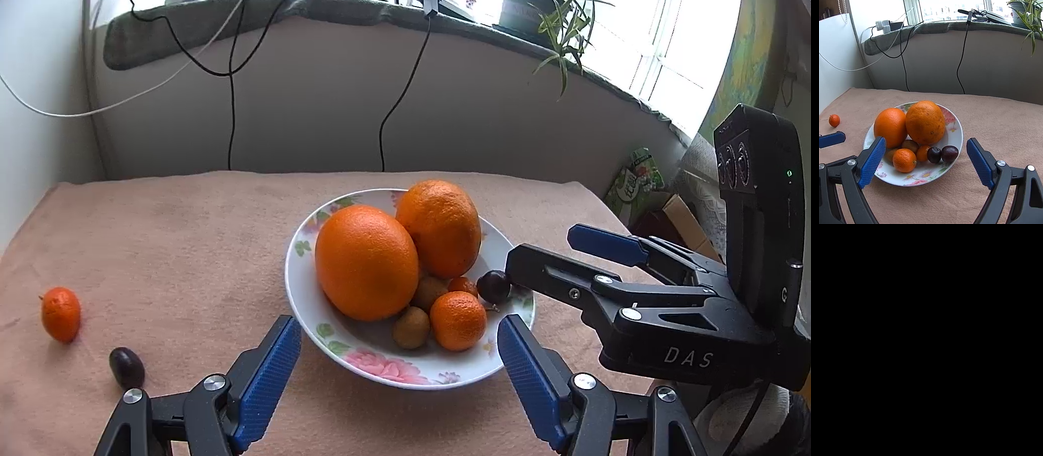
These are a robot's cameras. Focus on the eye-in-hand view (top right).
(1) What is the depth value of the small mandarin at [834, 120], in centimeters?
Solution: Somewhere near 27 cm.
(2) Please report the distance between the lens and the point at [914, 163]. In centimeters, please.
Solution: Looks like 16 cm.
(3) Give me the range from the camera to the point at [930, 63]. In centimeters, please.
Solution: 42 cm, roughly.
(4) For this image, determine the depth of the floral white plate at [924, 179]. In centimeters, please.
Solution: Its depth is about 14 cm.
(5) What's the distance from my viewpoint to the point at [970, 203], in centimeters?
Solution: The depth is 12 cm.
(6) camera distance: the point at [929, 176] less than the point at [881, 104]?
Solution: Yep.
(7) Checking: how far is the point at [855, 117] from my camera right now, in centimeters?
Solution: Maybe 31 cm.
